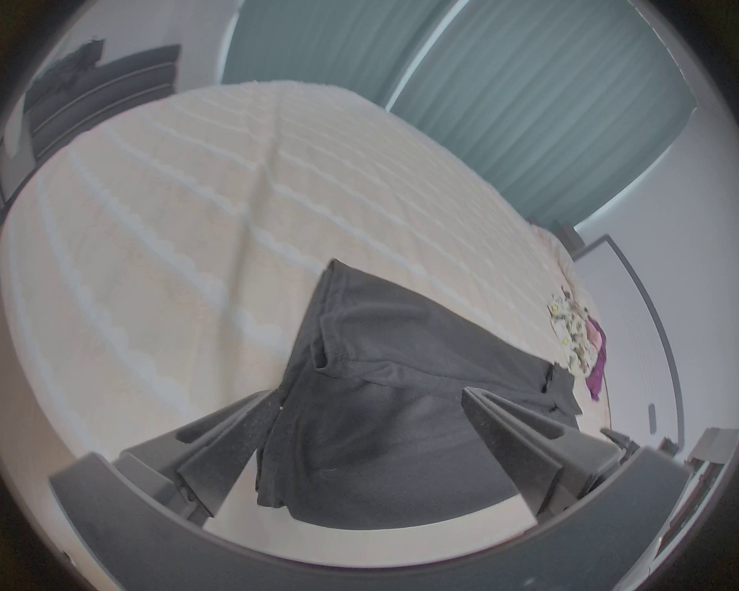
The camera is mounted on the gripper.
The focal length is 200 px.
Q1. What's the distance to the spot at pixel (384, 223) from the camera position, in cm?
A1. 27.2 cm.

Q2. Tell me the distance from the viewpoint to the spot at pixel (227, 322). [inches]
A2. Roughly 4.9 in from the viewpoint.

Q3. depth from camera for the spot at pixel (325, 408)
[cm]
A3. It's roughly 12.2 cm from the lens.

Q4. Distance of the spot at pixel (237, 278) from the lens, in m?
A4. It's about 0.143 m away.

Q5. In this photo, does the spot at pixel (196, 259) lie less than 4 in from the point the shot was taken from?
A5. No.

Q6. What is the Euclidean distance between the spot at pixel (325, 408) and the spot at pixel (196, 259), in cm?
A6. It's about 15.6 cm.

